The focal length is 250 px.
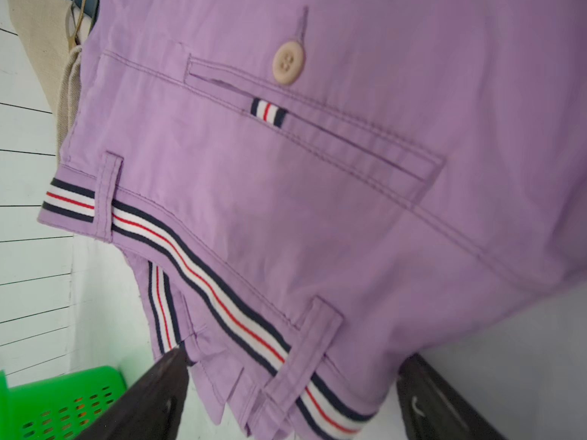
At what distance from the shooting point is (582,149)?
0.054 metres

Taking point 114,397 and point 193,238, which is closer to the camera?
point 193,238

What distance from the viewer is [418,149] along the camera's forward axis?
71 mm

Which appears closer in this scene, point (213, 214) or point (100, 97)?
point (213, 214)

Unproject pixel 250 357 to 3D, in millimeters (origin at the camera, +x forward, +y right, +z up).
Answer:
(115, -19, -58)

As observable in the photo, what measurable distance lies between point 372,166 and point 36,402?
1.115 ft

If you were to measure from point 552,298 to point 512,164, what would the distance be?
0.127 ft

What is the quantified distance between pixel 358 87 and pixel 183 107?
9.4cm

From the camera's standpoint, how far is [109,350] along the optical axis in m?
0.327

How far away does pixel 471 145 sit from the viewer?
0.064 meters

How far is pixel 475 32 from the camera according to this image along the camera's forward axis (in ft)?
0.205

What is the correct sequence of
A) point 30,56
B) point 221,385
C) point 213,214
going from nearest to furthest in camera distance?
1. point 213,214
2. point 221,385
3. point 30,56

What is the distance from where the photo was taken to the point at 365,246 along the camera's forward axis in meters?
0.084

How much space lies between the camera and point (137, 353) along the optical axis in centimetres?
26.4

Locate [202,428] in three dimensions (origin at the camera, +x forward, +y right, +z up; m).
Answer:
(0.193, -0.069, -0.147)

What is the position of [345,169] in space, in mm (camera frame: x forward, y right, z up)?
(85, 17, 16)

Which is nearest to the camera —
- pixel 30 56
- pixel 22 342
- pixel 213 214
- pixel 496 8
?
pixel 496 8

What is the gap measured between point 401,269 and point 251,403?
0.340ft

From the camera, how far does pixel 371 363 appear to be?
3.36 inches

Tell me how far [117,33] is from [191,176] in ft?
0.318

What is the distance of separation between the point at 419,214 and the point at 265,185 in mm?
60

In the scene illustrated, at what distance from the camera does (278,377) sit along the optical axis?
10.6cm

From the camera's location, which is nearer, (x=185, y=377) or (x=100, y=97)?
(x=185, y=377)
